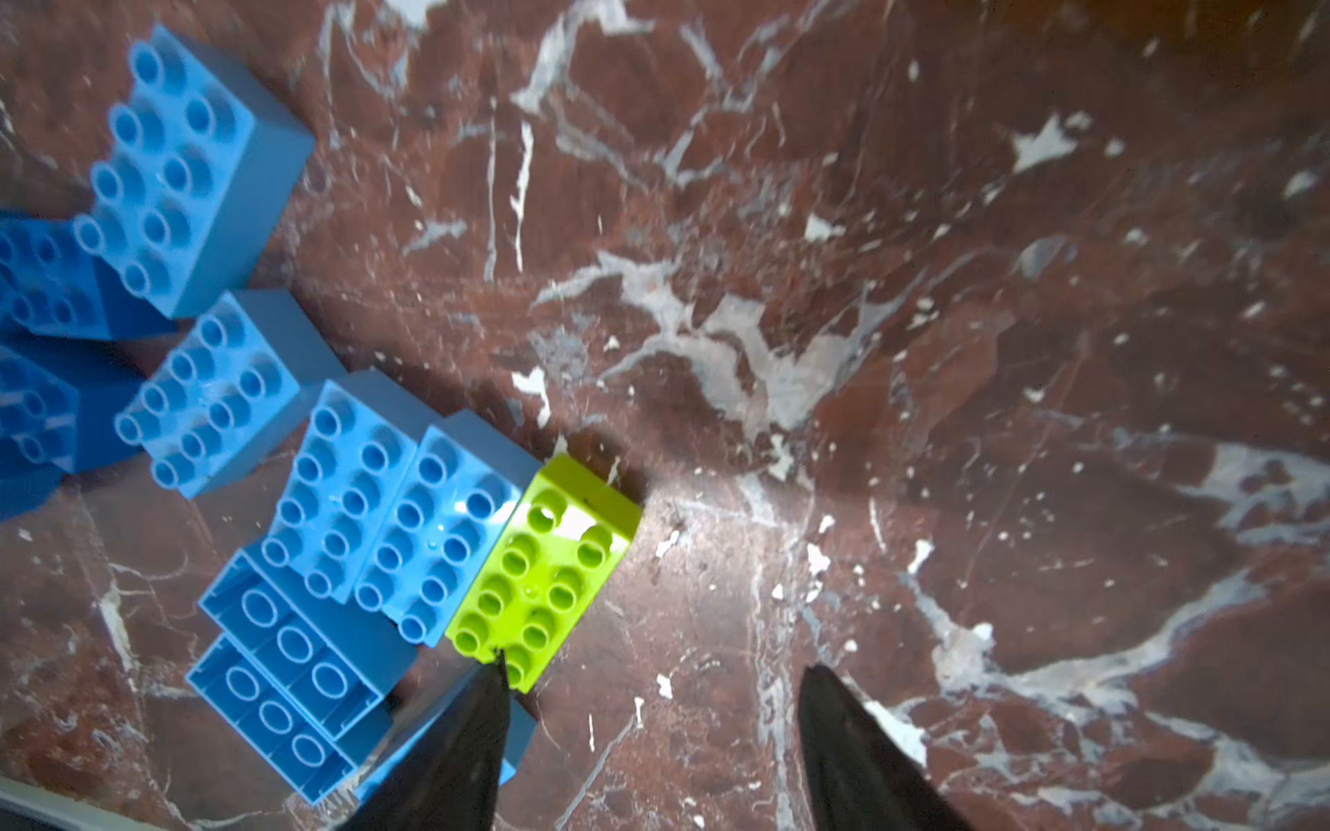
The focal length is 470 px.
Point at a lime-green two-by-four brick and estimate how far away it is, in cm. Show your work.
Position in the image: (542, 575)
Opposite edges: (479, 661), (604, 481)
Apparent span = sqrt((604 - 479)**2 + (661 - 481)**2) = 219 px
Real span ~ 6.8 cm
Distance from the camera = focal length * real span / apparent span = 470 * 6.8 / 219 = 14.6 cm
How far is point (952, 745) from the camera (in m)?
0.147
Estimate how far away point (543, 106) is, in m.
0.123
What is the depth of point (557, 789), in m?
0.182
